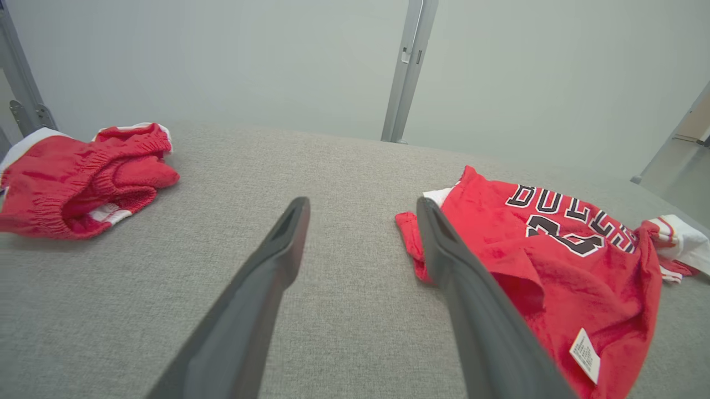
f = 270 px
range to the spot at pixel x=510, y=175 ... 454mm
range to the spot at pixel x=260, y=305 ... 66mm
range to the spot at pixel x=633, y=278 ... 253mm
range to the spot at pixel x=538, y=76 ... 774mm
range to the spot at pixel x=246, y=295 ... 65mm
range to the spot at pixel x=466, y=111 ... 821mm
